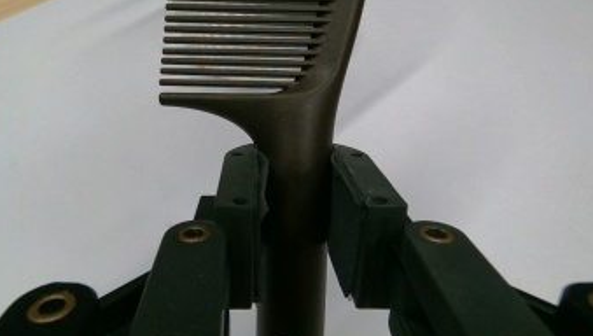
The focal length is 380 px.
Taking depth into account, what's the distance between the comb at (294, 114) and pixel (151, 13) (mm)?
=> Roughly 243 mm.
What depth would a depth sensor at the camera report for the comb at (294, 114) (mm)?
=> Roughly 97 mm.
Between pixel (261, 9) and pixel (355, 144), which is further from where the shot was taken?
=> Pixel (355, 144).
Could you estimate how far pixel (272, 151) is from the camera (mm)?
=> Roughly 98 mm.
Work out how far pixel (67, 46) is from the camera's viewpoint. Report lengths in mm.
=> Roughly 262 mm.
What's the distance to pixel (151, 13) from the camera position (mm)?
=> Roughly 285 mm.
